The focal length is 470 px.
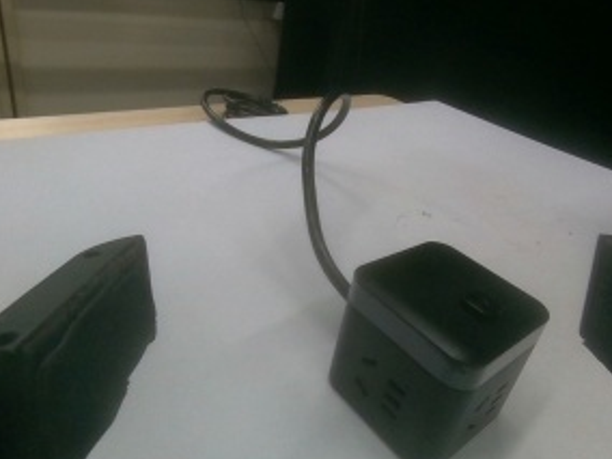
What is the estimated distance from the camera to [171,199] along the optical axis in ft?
1.044

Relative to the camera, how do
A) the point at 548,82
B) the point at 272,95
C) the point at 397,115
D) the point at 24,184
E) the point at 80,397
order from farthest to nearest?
1. the point at 272,95
2. the point at 548,82
3. the point at 397,115
4. the point at 24,184
5. the point at 80,397

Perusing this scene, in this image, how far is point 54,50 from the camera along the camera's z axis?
132.0 centimetres

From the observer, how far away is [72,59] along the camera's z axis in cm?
135.7

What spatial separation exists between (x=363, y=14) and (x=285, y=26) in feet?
1.234

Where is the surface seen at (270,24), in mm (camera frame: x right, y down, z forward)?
(-126, -734, 1671)

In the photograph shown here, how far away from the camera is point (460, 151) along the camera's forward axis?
50.7 cm

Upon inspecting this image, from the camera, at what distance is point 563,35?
0.757 meters

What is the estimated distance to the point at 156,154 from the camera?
1.228 ft

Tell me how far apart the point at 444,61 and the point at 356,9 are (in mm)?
440

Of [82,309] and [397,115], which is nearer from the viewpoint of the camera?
[82,309]

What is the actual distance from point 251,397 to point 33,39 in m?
1.424

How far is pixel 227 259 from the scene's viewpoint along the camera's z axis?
271 mm

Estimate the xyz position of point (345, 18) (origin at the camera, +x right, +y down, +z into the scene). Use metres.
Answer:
(0.120, -0.634, 1.390)

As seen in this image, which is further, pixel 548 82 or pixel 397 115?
pixel 548 82

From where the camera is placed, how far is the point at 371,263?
184mm

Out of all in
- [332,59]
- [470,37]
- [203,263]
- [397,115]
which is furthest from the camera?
[332,59]

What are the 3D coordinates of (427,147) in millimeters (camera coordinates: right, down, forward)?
(131, -88, 499)

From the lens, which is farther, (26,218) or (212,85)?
(212,85)

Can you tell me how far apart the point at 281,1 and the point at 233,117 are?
1.286 meters

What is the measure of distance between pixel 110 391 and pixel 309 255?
0.716 ft

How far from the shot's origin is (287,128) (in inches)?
18.73

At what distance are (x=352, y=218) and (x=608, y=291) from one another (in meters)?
0.254
